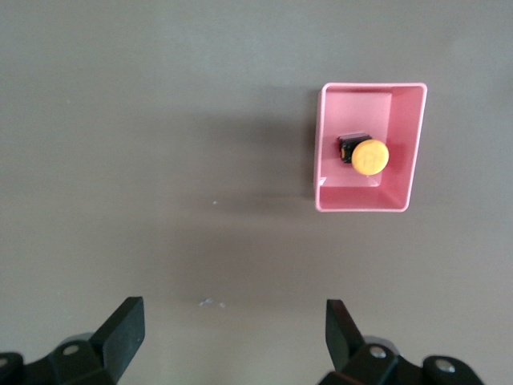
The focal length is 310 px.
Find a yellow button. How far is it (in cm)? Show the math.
Pixel: (369, 160)
Edge pixels: (352, 157), (388, 157)
Span in pixels = 388 − 352 = 36 px
Real span ≈ 3.8 cm
Distance = focal length × real span / span in pixels = 310 × 3.8 / 36 = 32.7 cm
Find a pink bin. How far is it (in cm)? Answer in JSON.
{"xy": [385, 111], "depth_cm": 39.3}
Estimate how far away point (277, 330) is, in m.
0.510
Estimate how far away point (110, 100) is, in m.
0.395
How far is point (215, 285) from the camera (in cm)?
48.3
